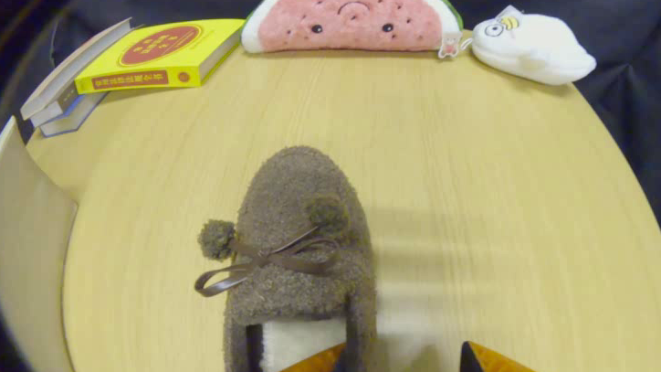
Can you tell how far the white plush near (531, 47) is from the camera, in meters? 0.287 m
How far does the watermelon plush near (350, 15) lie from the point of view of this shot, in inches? 12.5 in
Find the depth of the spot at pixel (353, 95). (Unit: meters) 0.305 m
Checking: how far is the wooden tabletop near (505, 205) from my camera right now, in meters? 0.216 m
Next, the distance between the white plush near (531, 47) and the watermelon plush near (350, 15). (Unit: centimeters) 24.5 cm
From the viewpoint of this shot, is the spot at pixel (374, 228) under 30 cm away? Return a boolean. True
